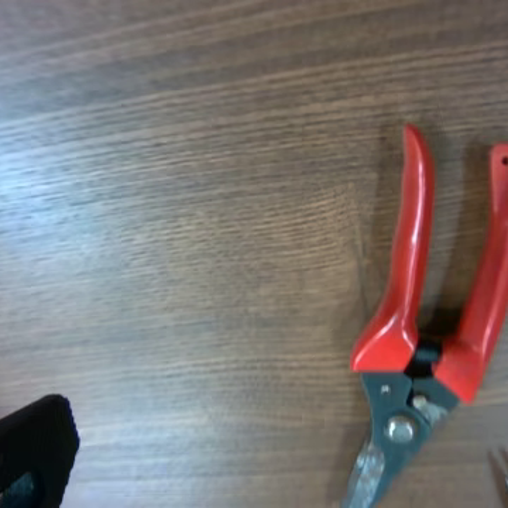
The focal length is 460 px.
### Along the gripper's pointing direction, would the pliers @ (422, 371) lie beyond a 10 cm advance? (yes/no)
no

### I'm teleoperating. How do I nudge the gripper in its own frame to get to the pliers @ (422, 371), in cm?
right 4.8, down 4.5, forward 7.1

